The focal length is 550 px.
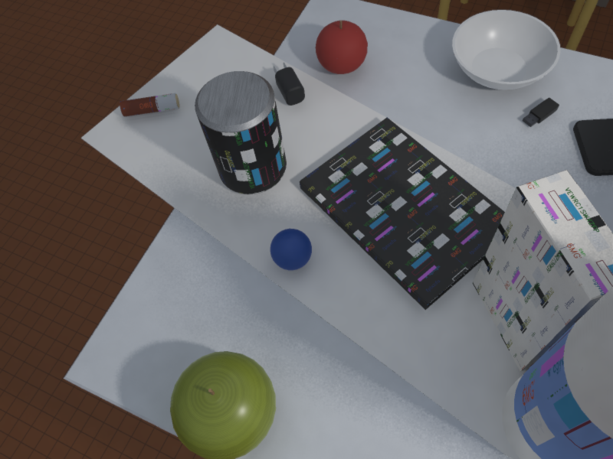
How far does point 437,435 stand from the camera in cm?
45.4

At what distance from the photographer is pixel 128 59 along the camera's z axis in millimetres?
2024

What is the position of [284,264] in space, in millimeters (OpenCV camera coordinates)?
(-20, 32, 511)

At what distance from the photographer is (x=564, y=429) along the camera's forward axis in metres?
0.341

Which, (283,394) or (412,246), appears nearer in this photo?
(283,394)

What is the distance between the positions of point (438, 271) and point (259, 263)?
0.562ft

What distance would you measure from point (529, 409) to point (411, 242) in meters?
0.190

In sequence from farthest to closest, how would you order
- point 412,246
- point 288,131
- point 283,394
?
point 288,131, point 412,246, point 283,394

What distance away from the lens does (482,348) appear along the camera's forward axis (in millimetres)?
485

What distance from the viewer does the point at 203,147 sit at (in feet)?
2.031

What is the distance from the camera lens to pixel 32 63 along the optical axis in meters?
2.051

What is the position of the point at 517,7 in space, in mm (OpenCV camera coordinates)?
(765, -807, 2002)

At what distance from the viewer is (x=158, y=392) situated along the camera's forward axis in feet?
1.606

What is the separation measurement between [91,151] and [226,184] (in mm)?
1406

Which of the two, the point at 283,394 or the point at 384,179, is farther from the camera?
the point at 384,179

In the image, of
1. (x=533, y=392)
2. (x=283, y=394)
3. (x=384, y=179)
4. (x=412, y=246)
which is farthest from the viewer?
(x=384, y=179)

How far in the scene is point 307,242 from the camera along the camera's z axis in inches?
20.25

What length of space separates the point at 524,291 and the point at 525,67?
335 millimetres

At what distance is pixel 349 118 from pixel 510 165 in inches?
7.13

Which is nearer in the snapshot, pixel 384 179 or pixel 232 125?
pixel 232 125

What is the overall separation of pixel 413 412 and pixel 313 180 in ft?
0.800

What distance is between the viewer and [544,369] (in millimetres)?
359

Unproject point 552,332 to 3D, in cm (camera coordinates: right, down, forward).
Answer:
(17.4, 7.3, 39.1)
